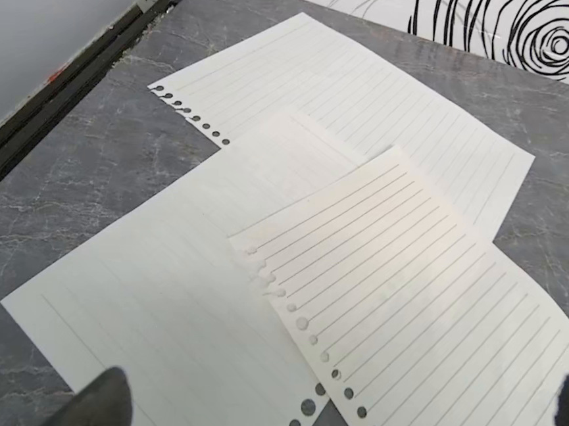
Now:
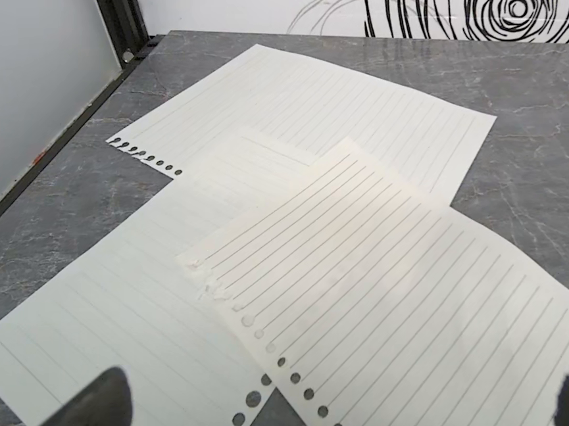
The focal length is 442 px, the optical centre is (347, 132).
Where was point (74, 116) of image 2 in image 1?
[94, 38]
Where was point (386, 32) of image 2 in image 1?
[429, 33]
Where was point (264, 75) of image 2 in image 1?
[311, 52]
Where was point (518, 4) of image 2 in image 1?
[561, 42]
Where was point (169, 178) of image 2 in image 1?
[216, 146]
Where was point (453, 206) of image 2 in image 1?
[495, 243]
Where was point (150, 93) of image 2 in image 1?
[192, 40]
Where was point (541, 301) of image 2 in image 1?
out of view
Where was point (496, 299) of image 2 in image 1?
[533, 348]
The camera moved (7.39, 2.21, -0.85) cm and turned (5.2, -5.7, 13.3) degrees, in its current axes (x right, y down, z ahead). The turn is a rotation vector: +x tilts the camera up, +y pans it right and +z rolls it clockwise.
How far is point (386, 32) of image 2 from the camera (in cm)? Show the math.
In image 1: (429, 33)
Lens distortion: small, but non-square pixels can throw off triangulation
Depth ≈ 50.0 cm
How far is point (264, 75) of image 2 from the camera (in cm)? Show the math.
In image 1: (311, 52)
Lens distortion: small
Corrected for the turn = (311, 52) rotated by (-5.2, 5.7, -13.3) degrees = (342, 98)
Parallax in x = 342 - 264 = 78 px
Pixels from centre = 342 - 347 = -5 px
Depth = (focal length * move right - pixels from centre * move ahead) / parallax = (442 * 7.39 - (-5) * (-0.85)) / 78 = (3266.38 - 4.25) / 78 = 3262.13 / 78 = 41.8 cm
